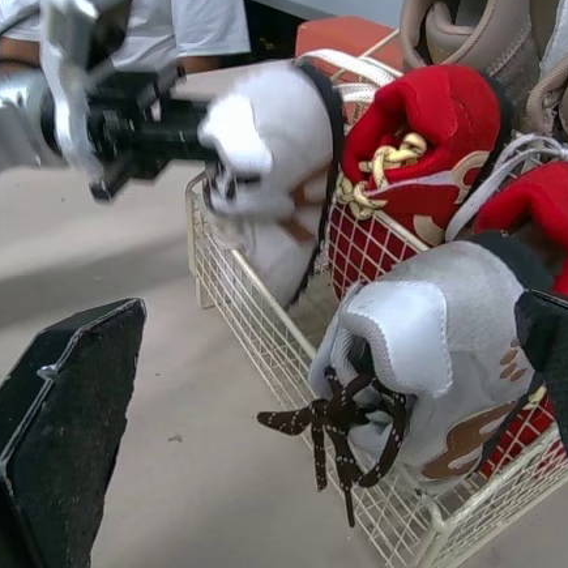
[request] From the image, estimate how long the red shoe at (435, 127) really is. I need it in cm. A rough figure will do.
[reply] 14 centimeters
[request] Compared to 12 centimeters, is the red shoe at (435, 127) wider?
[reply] Nope
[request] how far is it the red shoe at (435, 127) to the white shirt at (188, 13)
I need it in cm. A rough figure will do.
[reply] 82 centimeters
